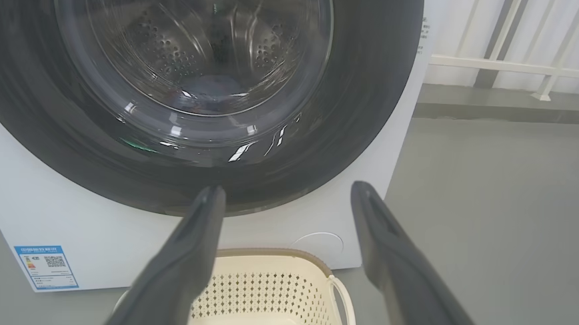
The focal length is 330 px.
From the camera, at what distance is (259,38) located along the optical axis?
398 mm

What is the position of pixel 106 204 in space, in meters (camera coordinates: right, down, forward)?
(-0.264, 0.061, 0.477)

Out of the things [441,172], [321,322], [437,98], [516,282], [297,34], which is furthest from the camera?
[437,98]

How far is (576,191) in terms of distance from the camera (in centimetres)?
102.9

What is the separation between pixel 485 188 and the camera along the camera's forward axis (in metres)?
0.99

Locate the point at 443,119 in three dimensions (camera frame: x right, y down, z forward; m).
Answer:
(0.685, -0.188, 1.416)

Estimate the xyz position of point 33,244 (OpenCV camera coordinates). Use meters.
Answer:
(-0.390, 0.126, 0.497)

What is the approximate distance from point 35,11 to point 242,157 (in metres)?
0.28

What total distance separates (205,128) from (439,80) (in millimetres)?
1531

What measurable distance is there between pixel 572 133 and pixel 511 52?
468 millimetres

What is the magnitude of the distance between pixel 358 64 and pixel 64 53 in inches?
13.34

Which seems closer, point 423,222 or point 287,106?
point 287,106

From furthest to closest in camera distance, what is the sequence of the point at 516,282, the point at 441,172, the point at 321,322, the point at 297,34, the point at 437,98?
the point at 437,98
the point at 441,172
the point at 516,282
the point at 321,322
the point at 297,34

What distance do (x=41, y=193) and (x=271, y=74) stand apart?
1.166 feet

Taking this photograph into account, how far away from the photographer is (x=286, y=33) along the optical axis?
0.39 m

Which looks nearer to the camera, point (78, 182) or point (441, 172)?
point (78, 182)

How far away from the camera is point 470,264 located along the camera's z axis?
28.79 inches

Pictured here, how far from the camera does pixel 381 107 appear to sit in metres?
0.41

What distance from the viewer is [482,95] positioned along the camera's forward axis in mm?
1574

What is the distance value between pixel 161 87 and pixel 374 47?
0.897 feet

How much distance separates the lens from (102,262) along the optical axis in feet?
1.76

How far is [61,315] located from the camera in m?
0.55

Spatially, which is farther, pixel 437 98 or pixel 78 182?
pixel 437 98
